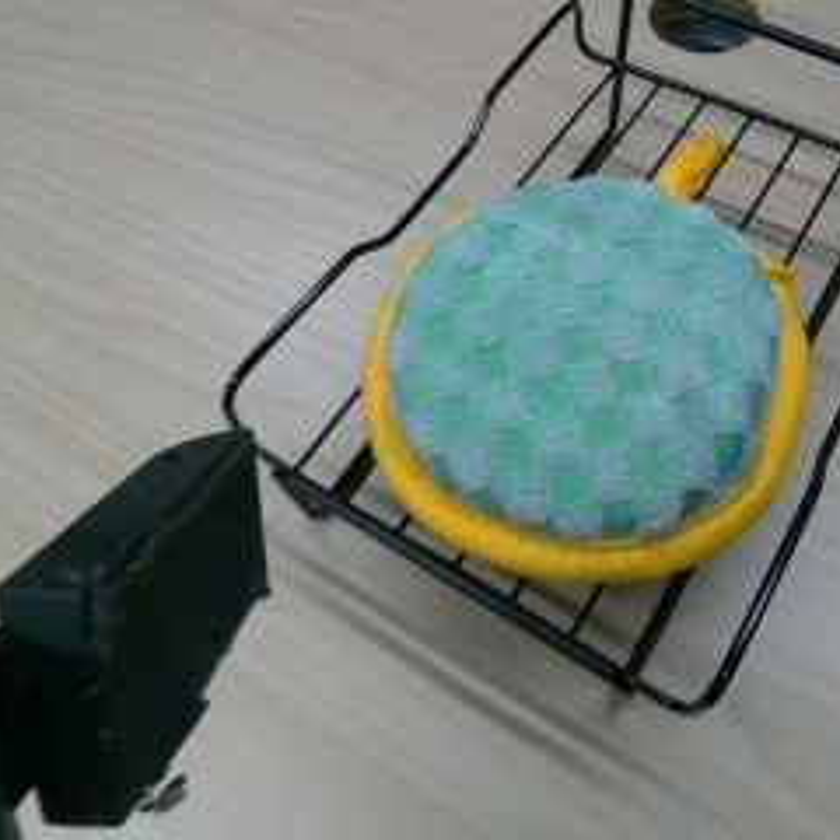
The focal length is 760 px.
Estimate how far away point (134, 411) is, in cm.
26.6
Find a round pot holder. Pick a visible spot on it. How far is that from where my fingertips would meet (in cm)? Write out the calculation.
Where the fingertips would meet: at (562, 463), depth: about 11.2 cm
Round pot holder: at (582, 386), depth: about 18.8 cm
Forward = object depth - fingertip depth = 18.8 - 11.2 = 7.6 cm
Right of the fingertips: about 1.1 cm
Down from the fingertips: about -1.5 cm
Distance = sqrt(forward^2 + right^2 + down^2) = sqrt(7.6^2 + 1.1^2 + (-1.5)^2) = 7.8 cm
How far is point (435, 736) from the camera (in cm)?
21.4
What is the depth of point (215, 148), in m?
0.323
